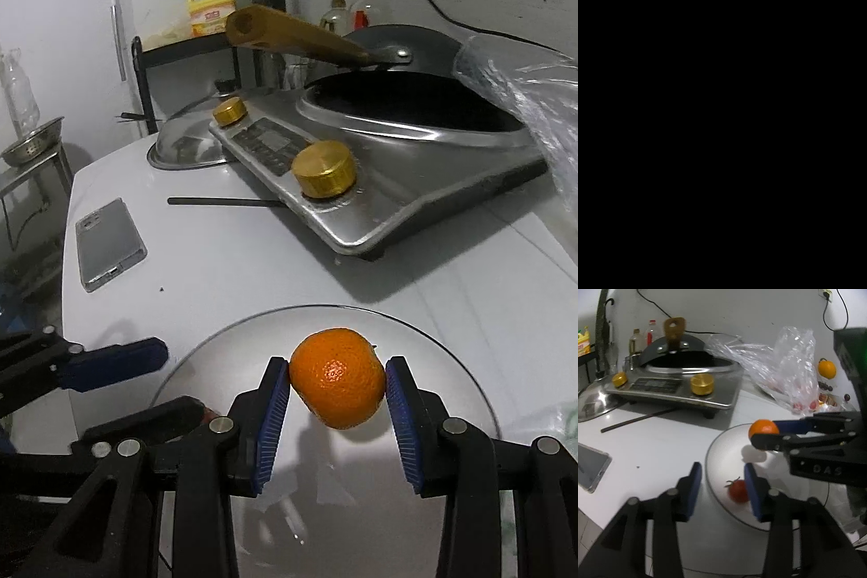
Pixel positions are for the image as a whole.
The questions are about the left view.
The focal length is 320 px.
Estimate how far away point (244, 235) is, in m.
0.29
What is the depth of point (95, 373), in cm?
11.3
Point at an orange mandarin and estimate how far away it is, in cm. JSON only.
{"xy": [339, 377], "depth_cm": 10.8}
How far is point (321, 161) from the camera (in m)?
0.19
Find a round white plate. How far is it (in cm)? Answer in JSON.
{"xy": [446, 357], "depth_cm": 15.9}
